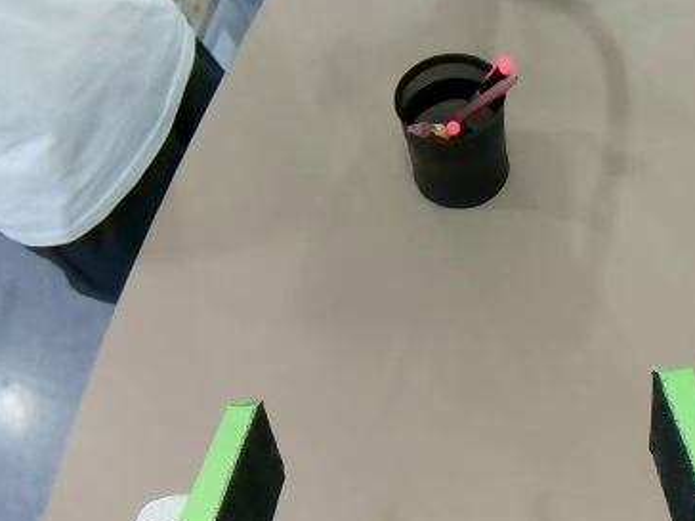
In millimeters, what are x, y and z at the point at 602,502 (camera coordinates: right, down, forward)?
(172, 173, 442)

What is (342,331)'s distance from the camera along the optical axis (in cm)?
54.4

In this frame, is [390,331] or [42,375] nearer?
[390,331]

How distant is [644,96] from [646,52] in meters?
0.06

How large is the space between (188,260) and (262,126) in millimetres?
148

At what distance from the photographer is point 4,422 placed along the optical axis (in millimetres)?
1681

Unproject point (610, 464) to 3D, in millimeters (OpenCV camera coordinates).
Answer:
(181, 148, 451)

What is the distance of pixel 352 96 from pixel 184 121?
0.32m

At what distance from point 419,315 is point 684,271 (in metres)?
0.21

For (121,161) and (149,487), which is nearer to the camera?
(149,487)

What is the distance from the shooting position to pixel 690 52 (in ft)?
1.91

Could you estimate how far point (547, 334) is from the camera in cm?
50.3

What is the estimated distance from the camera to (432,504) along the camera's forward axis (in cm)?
47.1

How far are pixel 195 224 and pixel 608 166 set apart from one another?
366 millimetres

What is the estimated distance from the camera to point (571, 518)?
443 mm

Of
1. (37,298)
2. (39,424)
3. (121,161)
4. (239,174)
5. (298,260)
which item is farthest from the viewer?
(37,298)

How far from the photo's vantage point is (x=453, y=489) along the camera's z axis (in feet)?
1.55

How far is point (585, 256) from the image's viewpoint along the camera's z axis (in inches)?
20.60

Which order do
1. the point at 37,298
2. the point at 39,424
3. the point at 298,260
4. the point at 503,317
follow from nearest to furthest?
1. the point at 503,317
2. the point at 298,260
3. the point at 39,424
4. the point at 37,298

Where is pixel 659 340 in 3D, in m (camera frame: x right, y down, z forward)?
(0.231, 0.063, 0.479)

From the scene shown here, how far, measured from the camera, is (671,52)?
1.922 ft

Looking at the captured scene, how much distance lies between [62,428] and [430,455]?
4.657ft

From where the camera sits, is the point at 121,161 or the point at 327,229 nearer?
the point at 327,229
